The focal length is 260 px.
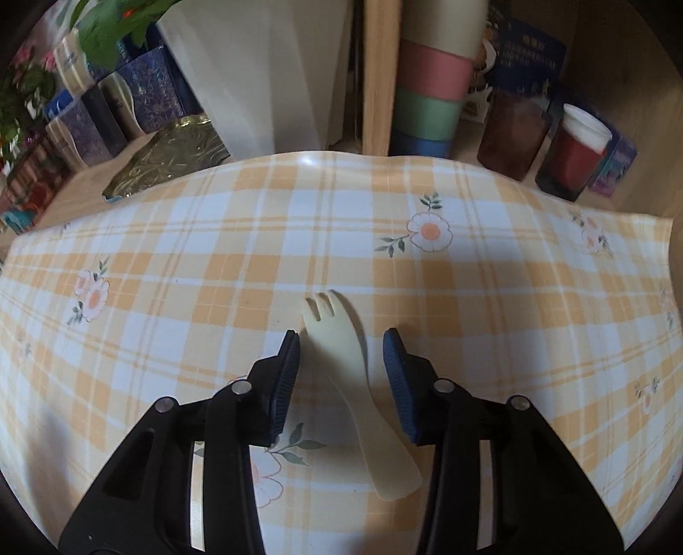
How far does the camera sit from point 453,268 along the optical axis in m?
0.150

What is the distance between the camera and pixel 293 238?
0.163 metres

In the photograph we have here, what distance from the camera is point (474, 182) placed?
0.183 meters

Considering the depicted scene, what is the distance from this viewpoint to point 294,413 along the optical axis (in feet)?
0.363

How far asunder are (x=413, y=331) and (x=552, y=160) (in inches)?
10.61

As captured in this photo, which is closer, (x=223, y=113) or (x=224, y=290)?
(x=224, y=290)

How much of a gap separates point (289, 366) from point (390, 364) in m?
0.042

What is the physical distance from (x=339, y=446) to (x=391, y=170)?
17.9 centimetres

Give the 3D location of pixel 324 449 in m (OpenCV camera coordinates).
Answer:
(-0.008, 0.081, 0.102)

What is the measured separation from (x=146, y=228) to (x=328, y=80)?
0.195 metres

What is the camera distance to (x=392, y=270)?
0.151 metres

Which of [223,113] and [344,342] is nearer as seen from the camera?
[344,342]

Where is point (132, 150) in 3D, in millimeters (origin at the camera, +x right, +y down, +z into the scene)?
(-389, -230, 332)

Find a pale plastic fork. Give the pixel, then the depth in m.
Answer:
(359, 406), 0.112 m

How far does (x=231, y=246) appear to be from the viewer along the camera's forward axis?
0.531 ft

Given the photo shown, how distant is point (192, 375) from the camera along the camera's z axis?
0.119 metres

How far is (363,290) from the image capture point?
14.4 centimetres

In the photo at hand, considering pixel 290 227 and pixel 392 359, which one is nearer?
pixel 392 359

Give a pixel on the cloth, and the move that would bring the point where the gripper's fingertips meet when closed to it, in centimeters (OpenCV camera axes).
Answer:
[171,278], offset (-11.6, -3.4, 2.1)
